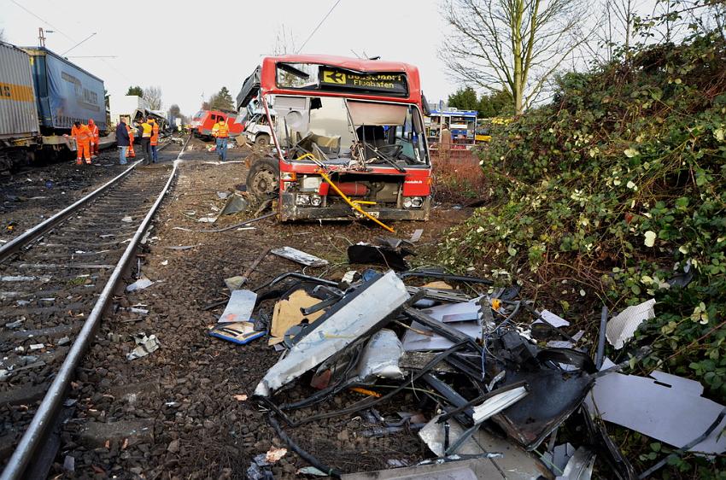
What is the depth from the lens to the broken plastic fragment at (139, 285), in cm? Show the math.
Edge pixels: (125, 289), (154, 282)
Real span parallel to the image plane ≈ 35.2 cm
Apparent span = √((154 − 125)² + (289 − 282)²) = 30 px
Focal length ≈ 480 px
Distance from the camera = focal length × real span ÷ apparent span = 480 × 35.2 ÷ 30 = 563.2 cm
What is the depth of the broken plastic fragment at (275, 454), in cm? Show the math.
Edge pixels: (268, 462), (285, 448)
Real span parallel to the image plane ≈ 13.5 cm
Apparent span = √((285 − 268)² + (462 − 448)²) = 22 px
Distance from the camera = focal length × real span ÷ apparent span = 480 × 13.5 ÷ 22 = 294.5 cm
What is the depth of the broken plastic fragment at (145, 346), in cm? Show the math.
Edge pixels: (126, 357), (159, 341)
Real span parallel to the image plane ≈ 32.7 cm
Apparent span = √((159 − 126)² + (357 − 341)²) = 37 px
Distance from the camera = focal length × real span ÷ apparent span = 480 × 32.7 ÷ 37 = 424.2 cm
